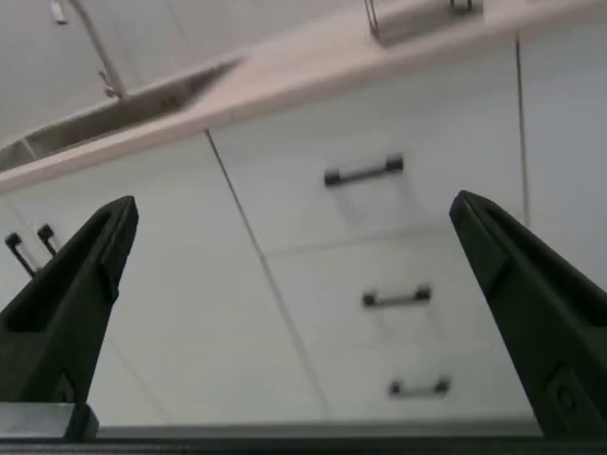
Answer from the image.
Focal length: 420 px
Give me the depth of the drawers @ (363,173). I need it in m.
I'd say 0.536m.

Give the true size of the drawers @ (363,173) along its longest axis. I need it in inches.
My estimate is 14.2in.

